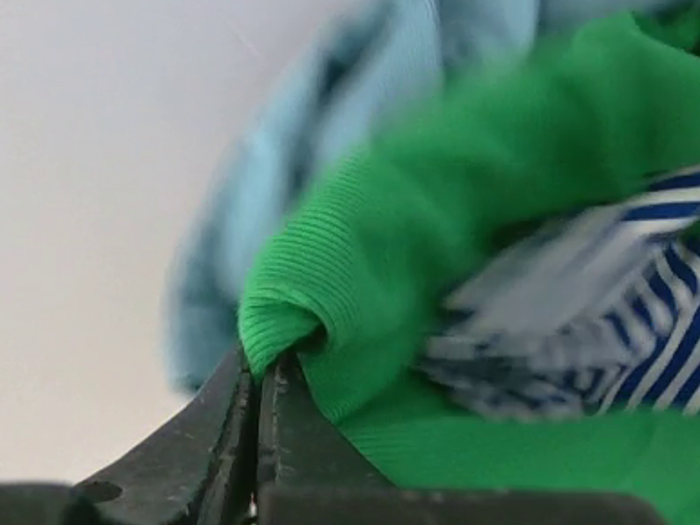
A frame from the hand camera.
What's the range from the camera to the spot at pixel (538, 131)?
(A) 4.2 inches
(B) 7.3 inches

(B) 7.3 inches

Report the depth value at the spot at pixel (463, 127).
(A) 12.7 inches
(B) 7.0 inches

(B) 7.0 inches

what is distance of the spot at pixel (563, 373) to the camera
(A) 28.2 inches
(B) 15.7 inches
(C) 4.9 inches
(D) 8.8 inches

(D) 8.8 inches

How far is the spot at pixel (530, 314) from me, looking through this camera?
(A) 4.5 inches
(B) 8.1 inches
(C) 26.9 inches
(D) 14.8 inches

(B) 8.1 inches

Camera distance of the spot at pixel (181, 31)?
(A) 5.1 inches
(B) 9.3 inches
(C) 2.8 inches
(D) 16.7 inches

(B) 9.3 inches

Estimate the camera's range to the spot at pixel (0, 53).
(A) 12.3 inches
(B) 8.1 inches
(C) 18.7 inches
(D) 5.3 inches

(B) 8.1 inches

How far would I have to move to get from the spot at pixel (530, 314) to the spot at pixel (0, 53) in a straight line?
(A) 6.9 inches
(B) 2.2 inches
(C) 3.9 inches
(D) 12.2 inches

(A) 6.9 inches

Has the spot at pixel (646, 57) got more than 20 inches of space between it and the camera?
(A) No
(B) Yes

(A) No

